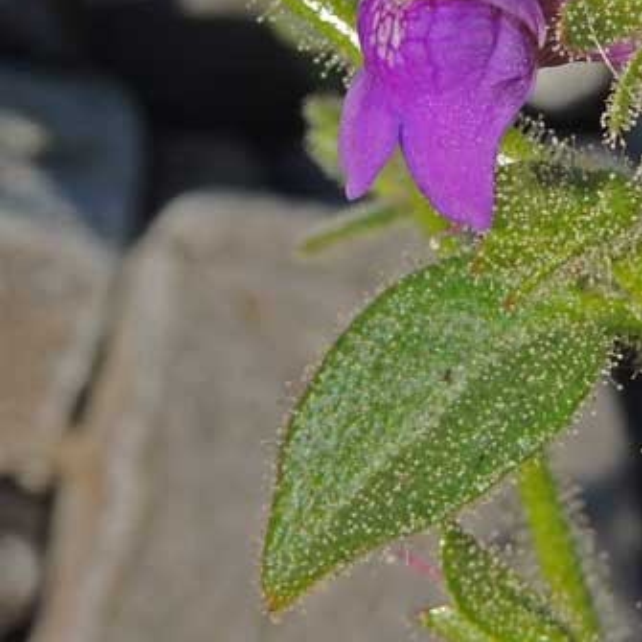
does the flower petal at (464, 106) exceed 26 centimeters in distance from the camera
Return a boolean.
false
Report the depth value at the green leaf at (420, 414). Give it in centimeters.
Close to 10.5 centimeters.
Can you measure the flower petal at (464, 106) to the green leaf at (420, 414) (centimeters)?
Looks like 1.2 centimeters.
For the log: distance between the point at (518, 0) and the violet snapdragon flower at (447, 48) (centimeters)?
I'd say 0.4 centimeters.
